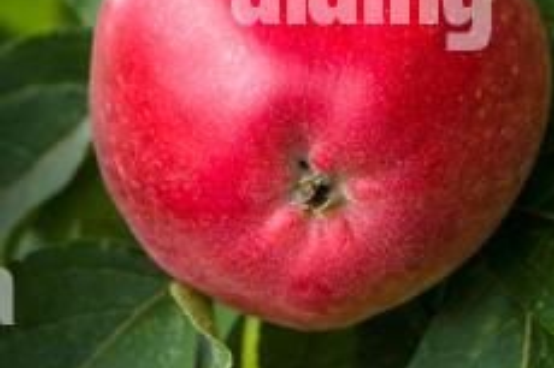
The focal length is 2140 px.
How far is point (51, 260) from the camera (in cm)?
39.9
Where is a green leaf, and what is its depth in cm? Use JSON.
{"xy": [470, 366], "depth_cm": 36.6}
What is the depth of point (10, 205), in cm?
43.1
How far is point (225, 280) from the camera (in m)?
0.342
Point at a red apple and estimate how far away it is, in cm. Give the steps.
Pixel: (314, 107)
Endpoints: (92, 73), (540, 140)
Size in pixels = sqrt((540 - 92)^2 + (140 - 73)^2) = 453 px
Actual size: about 7.1 cm
Depth = focal length * actual size / size in pixels = 2140 * 7.1 / 453 = 33.5 cm
